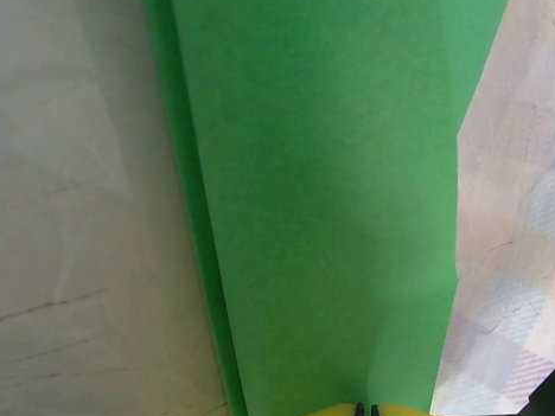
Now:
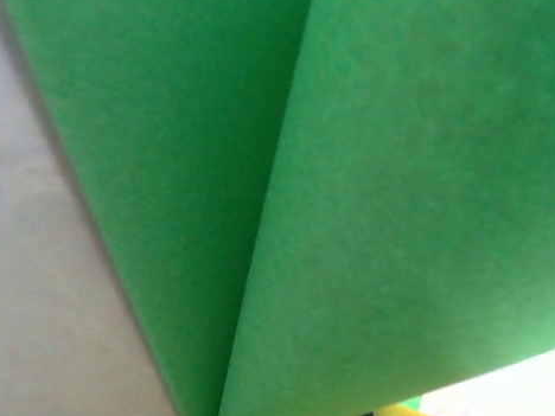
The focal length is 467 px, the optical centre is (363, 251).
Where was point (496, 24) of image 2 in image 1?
out of view
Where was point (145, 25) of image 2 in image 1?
out of view
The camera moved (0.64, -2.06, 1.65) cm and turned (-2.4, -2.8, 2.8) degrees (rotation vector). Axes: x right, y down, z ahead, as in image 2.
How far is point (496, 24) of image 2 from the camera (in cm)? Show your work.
Match in image 1: out of view, so can't triangulate
Depth by eye ≈ 3.7 cm
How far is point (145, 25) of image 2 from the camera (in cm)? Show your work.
Match in image 1: out of view, so can't triangulate
Depth by eye ≈ 3.8 cm
